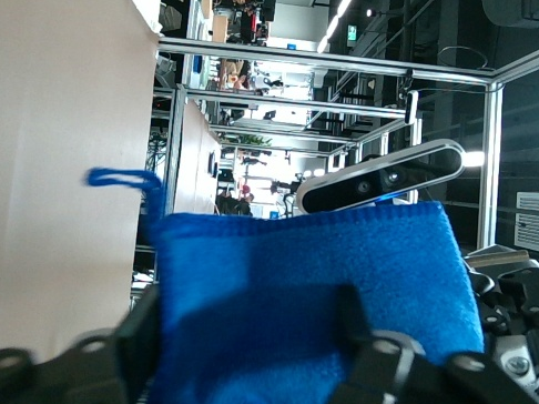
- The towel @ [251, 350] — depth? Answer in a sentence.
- Its depth is about 0.137 m.
